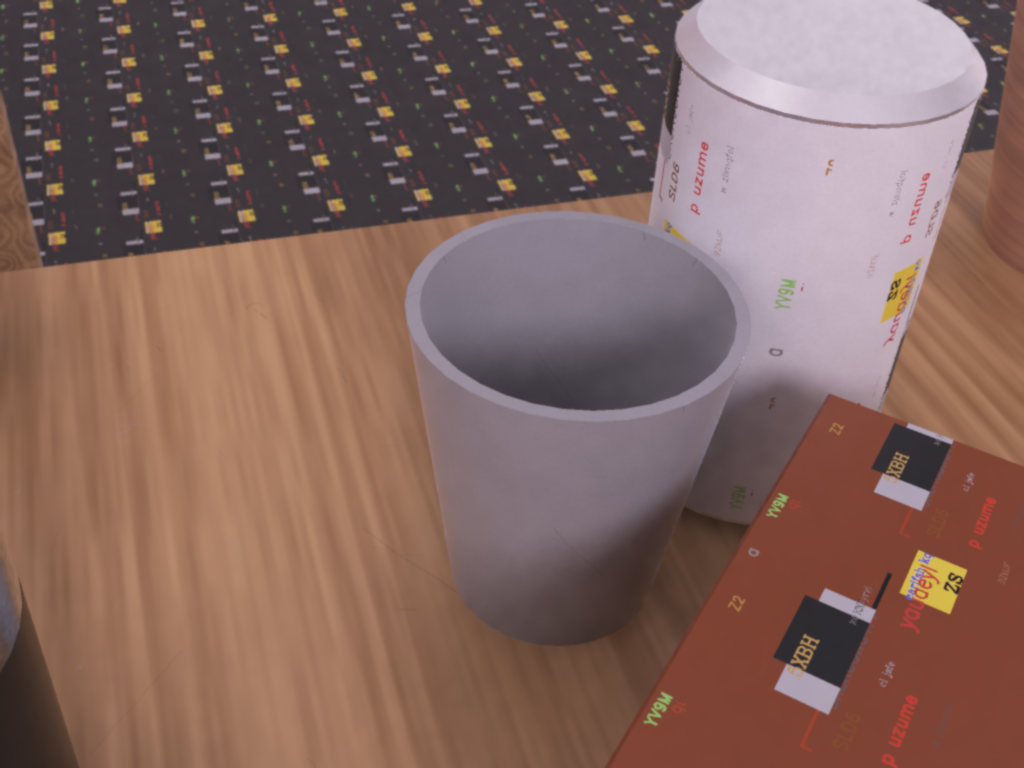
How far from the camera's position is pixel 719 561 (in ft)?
1.025

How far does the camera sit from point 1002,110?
15.92 inches

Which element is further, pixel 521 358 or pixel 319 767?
pixel 521 358

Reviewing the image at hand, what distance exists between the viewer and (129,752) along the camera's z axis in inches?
10.39

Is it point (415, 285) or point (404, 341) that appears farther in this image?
point (404, 341)

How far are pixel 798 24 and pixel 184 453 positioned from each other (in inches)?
7.42

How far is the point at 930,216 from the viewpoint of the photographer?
0.267 m

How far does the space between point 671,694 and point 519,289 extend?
4.59 inches

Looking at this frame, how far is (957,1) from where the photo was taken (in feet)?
9.461

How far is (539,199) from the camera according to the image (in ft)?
7.058

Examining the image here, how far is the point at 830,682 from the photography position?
0.203 metres

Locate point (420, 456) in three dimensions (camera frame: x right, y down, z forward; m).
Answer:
(-0.025, 0.020, 0.336)

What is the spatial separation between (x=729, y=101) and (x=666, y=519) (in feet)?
0.289

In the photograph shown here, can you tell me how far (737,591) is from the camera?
0.712 feet

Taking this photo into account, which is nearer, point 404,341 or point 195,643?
point 195,643

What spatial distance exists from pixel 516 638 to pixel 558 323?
7.5 cm

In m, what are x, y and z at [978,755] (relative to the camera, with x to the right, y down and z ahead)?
(0.073, 0.058, 0.194)
